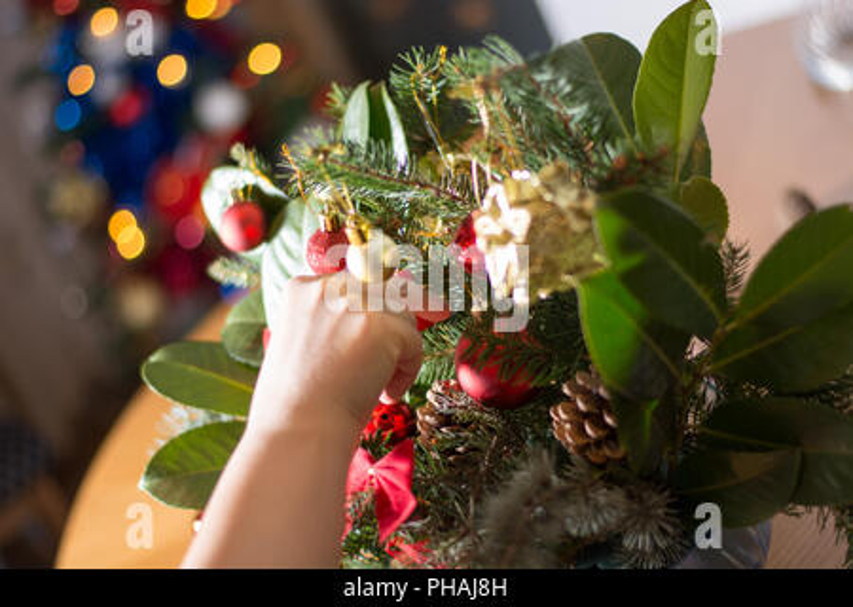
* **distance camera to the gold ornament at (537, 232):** 57.9 centimeters
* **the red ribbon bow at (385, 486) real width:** 4.8 centimeters
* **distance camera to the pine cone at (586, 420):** 63.1 centimeters
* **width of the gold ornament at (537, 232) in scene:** 7.1 centimeters
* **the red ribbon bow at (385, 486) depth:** 66.4 centimeters
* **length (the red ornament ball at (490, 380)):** 4.7 centimeters
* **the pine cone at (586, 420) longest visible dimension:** 5.0 centimeters
